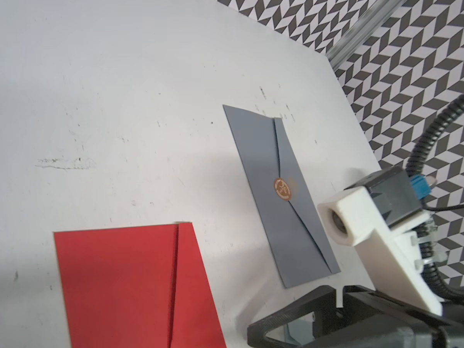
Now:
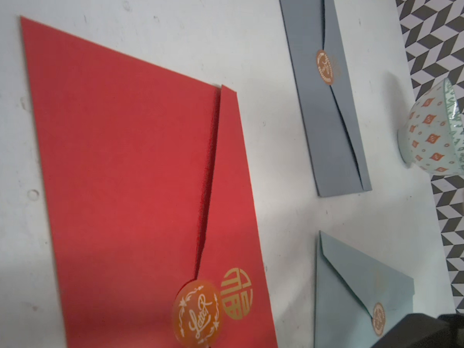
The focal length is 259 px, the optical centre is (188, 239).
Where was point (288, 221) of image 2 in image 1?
[254, 309]
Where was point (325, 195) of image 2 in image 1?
[290, 285]
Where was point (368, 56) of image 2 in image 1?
[324, 159]
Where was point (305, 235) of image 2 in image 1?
hidden
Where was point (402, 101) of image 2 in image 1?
hidden
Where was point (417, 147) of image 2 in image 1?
hidden
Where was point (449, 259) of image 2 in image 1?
hidden
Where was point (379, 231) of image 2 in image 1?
hidden
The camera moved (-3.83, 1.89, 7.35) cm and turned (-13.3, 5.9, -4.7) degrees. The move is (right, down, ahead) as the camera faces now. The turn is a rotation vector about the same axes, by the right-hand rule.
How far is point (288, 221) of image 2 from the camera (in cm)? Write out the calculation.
Same point in image 1: (254, 309)
Lens distortion: small, but non-square pixels can throw off triangulation
Depth: about 18.4 cm
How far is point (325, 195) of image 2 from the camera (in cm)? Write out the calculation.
Same point in image 1: (290, 285)
Lens distortion: small
With the camera's turn undone = (290, 285) rotated by (13.3, -5.9, 4.7) degrees = (257, 231)
Disparity in x = 257 - 325 = -68 px
Pixels from centre = 257 - 188 = 69 px
Depth = (focal length * move right - pixels from centre * move ahead) / disparity = (259 * (-3.83) - 69 * 7.35) / (-68) = (-991.97 - 507.15) / (-68) = -1499.12 / (-68) = 22.0 cm
